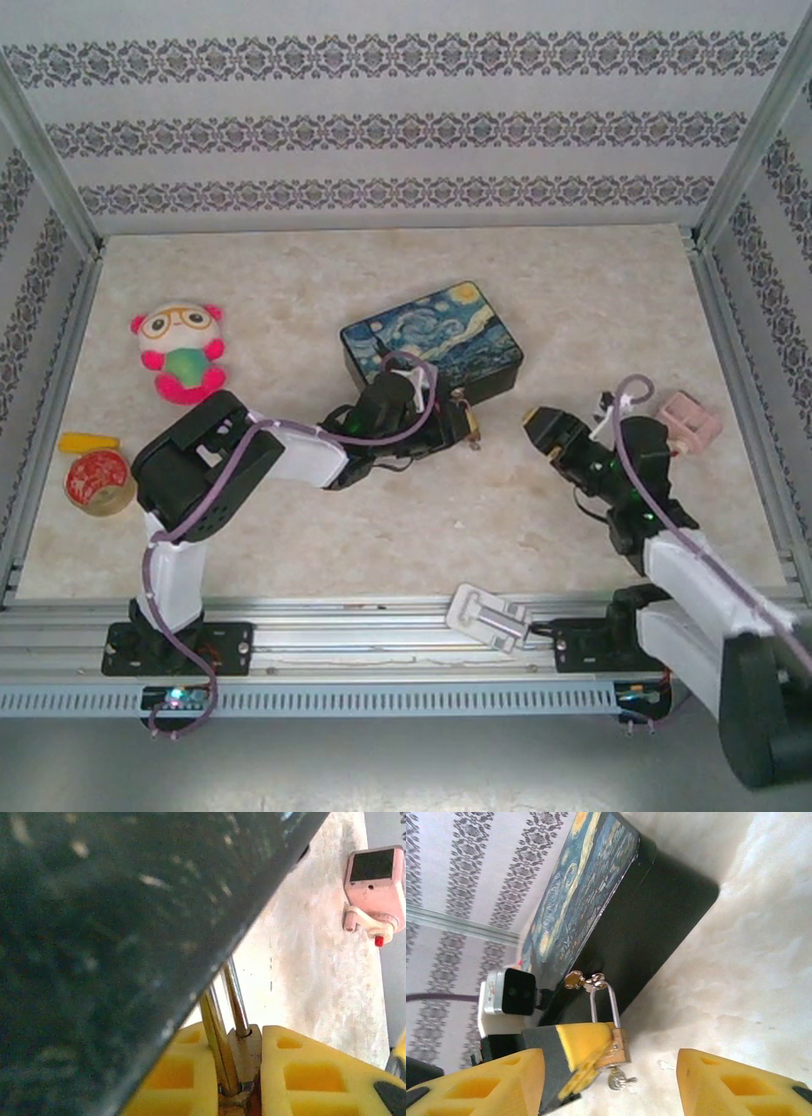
Q1. vertical offset of the tin box at <123, 876> from the tool axis in the gripper frame? (Unit: metres) No need to be exact.
A1. up: 0.06

Q2. To center the gripper on the tin box at <123, 876>, go left or right?
A2. left

Q3. Say the depth of the tin box at <123, 876>. (Unit: metres) No need to be exact. Just the number.
A3. 0.04

